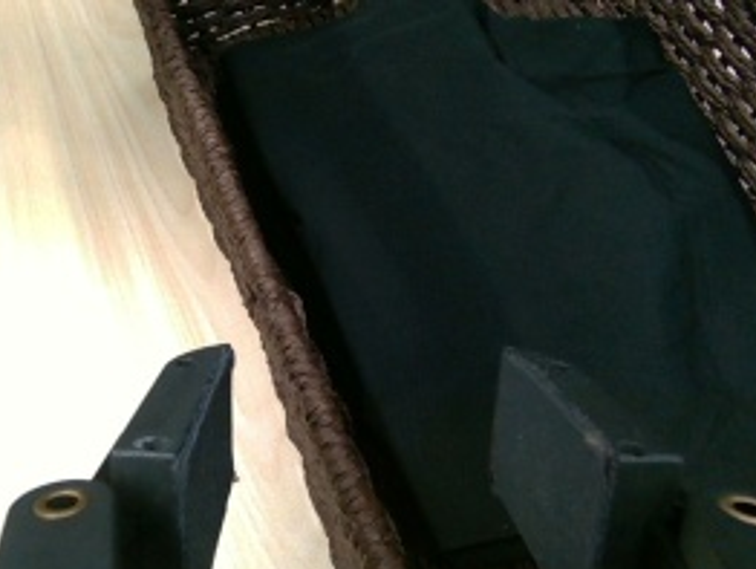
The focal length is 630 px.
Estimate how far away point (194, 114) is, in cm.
19.1
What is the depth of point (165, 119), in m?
0.350
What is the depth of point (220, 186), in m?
0.181
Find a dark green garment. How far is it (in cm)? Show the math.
Pixel: (500, 174)
Endpoints: (341, 377), (743, 201)
Size in pixels = sqrt((743 - 341)^2 + (377 - 201)^2) = 439 px
True size: about 19.4 cm
Depth = focal length * true size / size in pixels = 630 * 19.4 / 439 = 27.8 cm
